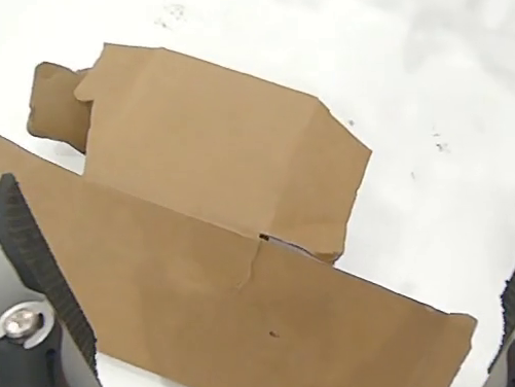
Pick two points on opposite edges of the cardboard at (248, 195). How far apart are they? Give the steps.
Physical size ≈ 14.3 cm
Opposite edges: (175, 381), (290, 90)
Size in pixels = √((290 - 175)² + (381 - 90)²) = 313 px
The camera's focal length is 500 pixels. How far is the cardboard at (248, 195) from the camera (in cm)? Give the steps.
Depth = focal length × physical size / size in pixels = 500 × 14.3 / 313 = 22.8 cm
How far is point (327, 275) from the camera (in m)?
0.20
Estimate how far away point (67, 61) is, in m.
0.30
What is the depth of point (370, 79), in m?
0.31
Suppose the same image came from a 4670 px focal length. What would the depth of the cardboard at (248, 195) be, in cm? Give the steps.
Depth = focal length × physical size / size in pixels = 4670 × 14.3 / 313 = 213.4 cm
